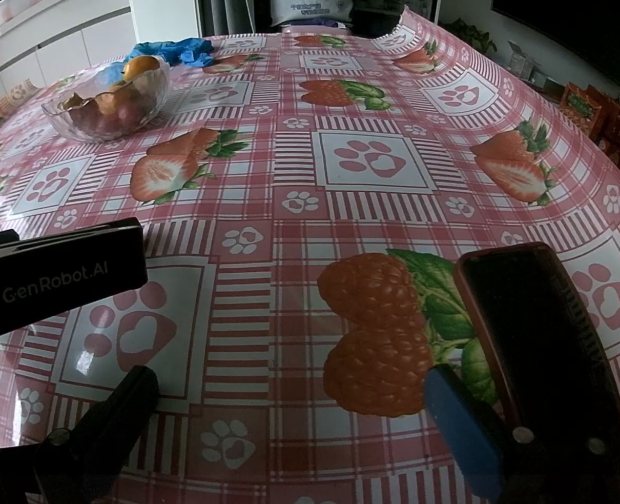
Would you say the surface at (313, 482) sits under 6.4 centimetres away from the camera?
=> No.
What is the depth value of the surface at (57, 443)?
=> 4.9 centimetres.
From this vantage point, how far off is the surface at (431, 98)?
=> 29.4 centimetres.
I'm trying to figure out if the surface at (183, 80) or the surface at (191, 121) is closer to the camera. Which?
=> The surface at (191, 121).
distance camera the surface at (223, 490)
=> 8.2 centimetres.
